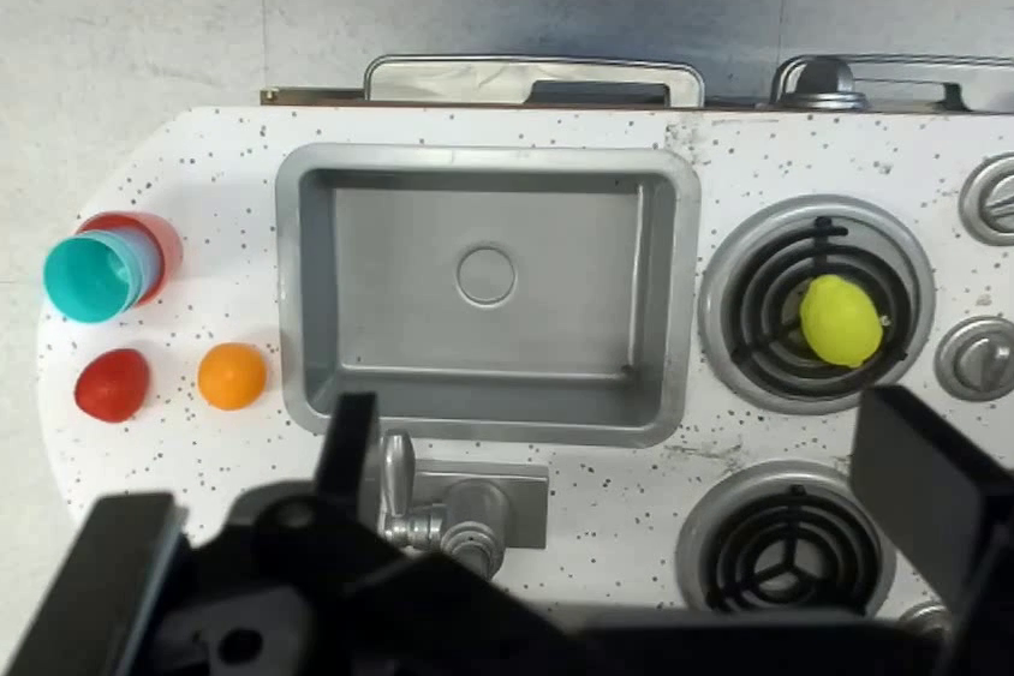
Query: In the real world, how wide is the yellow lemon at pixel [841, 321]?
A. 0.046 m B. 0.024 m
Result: A. 0.046 m
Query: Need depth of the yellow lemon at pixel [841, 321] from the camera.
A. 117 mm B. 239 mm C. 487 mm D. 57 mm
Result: C. 487 mm
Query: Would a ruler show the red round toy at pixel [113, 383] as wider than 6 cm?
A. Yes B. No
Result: B. No
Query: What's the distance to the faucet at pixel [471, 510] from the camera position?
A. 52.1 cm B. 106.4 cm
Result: A. 52.1 cm
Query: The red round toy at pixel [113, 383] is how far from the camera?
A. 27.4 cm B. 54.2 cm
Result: B. 54.2 cm
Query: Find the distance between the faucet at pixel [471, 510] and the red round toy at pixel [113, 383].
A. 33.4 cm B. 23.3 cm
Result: B. 23.3 cm
